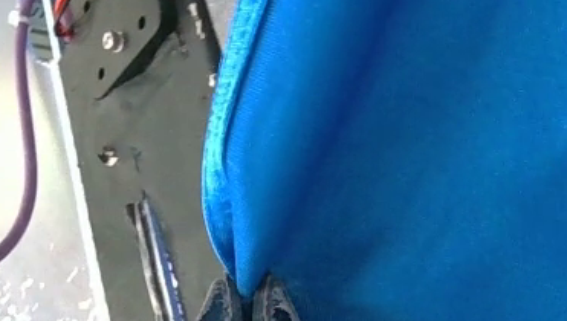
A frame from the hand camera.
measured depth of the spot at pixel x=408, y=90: 15 centimetres
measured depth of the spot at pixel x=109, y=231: 32 centimetres
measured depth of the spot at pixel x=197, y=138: 27 centimetres
